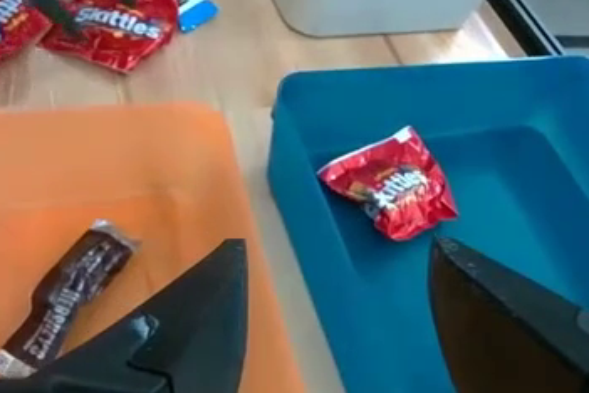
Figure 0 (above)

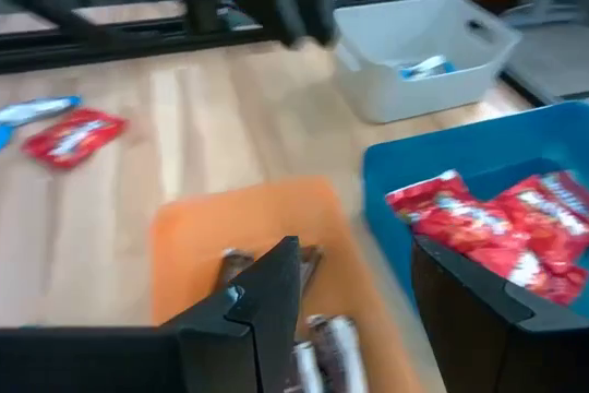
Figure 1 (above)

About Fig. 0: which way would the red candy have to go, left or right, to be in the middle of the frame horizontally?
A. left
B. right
A

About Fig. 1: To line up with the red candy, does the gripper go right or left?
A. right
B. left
B

